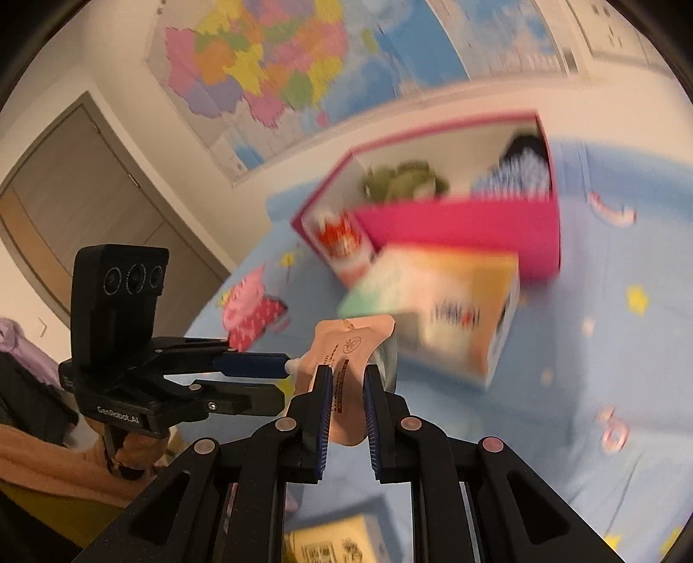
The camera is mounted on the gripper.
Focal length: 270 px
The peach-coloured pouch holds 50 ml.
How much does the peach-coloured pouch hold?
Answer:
50 ml
Which is farther away in this picture, the point @ (451, 312) or pixel (302, 254)? Reply in plain English.
Answer:
Of the point @ (451, 312) and pixel (302, 254), the one sitting further away is pixel (302, 254).
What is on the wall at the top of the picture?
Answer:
A colourful map
What's the straight distance from the open pink box @ (459, 230) over to the pink hand cream pouch @ (347, 342)? Reply in plain English.
Answer:
From the open pink box @ (459, 230) to the pink hand cream pouch @ (347, 342) it is 128 millimetres.
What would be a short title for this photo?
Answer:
Two grippers over a blue-covered surface
How far into the scene is the green plush @ (403, 180), counting from the camera? Reply in plain English.
Answer:
From the viewpoint of this photo, the green plush @ (403, 180) is 306 millimetres away.
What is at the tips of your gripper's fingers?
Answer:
A peach-coloured pouch
